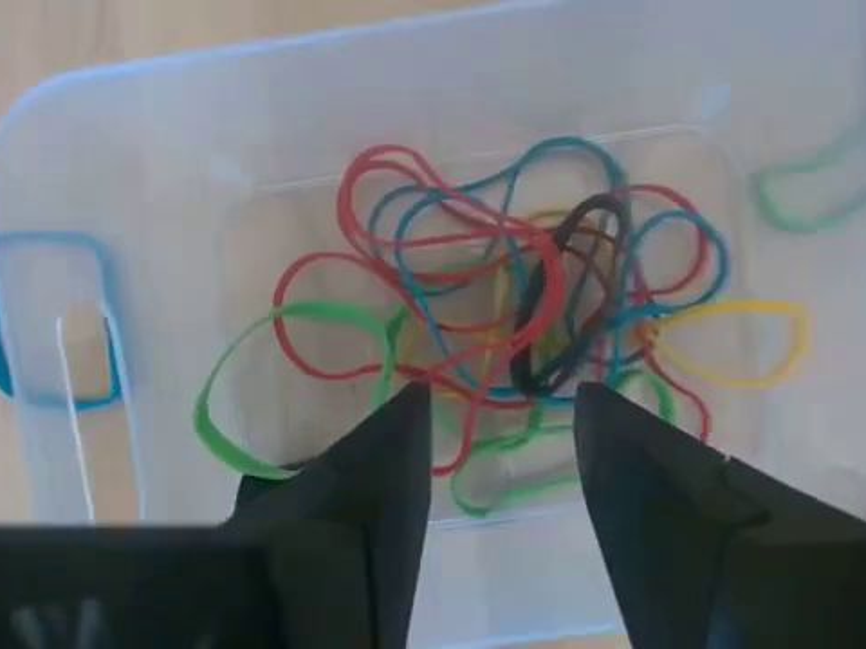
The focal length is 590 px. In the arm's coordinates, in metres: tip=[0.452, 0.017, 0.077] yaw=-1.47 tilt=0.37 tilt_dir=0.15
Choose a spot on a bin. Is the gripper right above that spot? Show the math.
Bin: at (408, 127)
Spot straight below the gripper: (479, 384)
Offset right in the picture ≈ -0.023 m
Offset up in the picture ≈ 0.083 m
Picture right, in the arm's axes = (cos(yaw), sin(yaw)) = (cos(-1.47), sin(-1.47)) = (0.101, -0.995)
Picture up, in the arm's axes = (-sin(yaw), cos(yaw)) = (0.995, 0.101)
Move = offset right · picture right + offset up · picture up = -0.023 · (0.101, -0.995) + 0.083 · (0.995, 0.101) = (0.080, 0.031) m
Goal = tip + move = (0.452, 0.017) + (0.080, 0.031) = (0.532, 0.048) m
Length of the move = √(0.080² + 0.031²) = 0.086 m
Lined up (within 0.02 m)? 0.086 ≥ 0.02, so no
